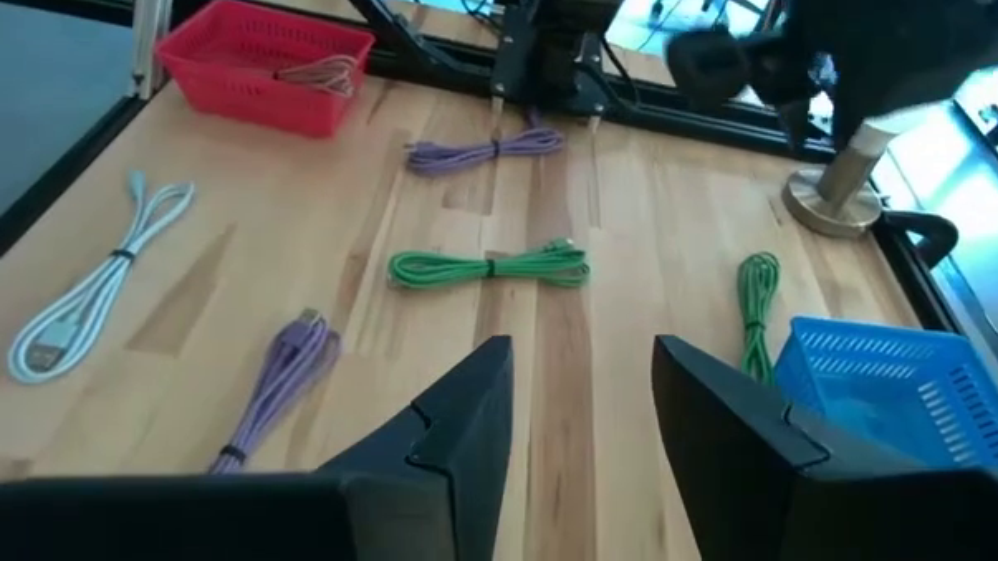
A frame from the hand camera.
fingertips—the blue basket at (896, 381) distance?
=> 435mm
